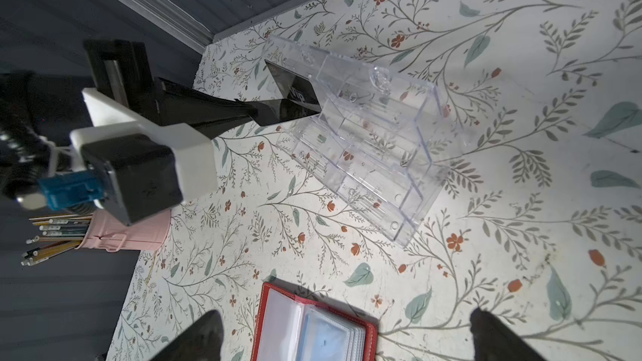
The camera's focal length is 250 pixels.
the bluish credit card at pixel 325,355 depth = 240 millimetres.
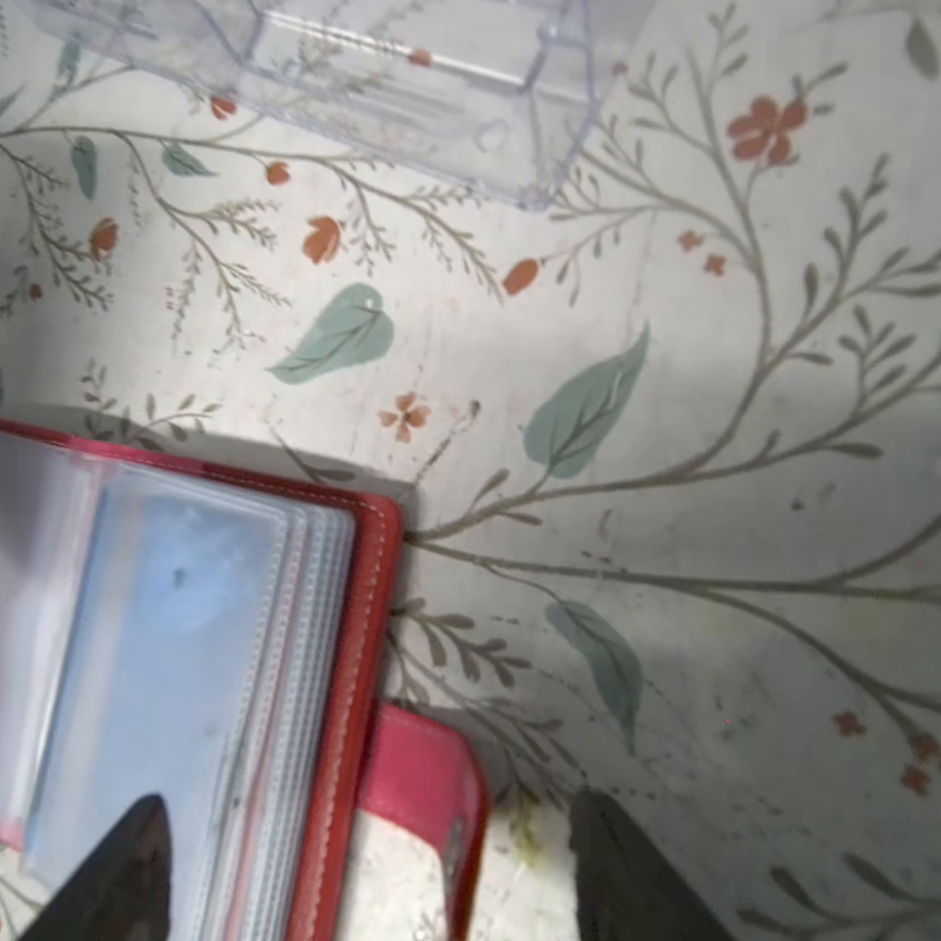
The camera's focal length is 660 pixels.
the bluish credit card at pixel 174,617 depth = 152 millimetres.
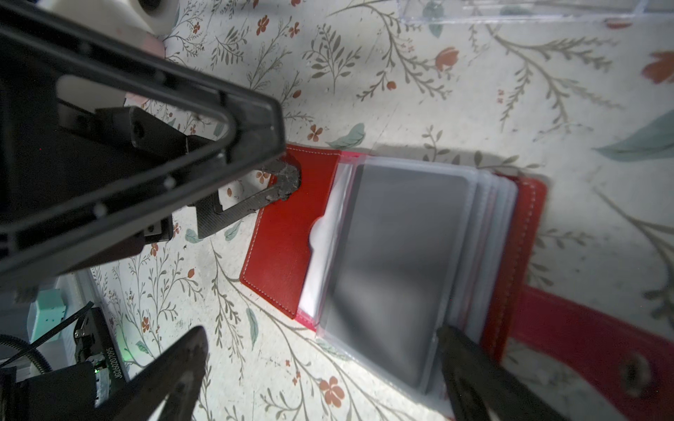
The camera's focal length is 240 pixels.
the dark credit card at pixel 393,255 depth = 109 millimetres.
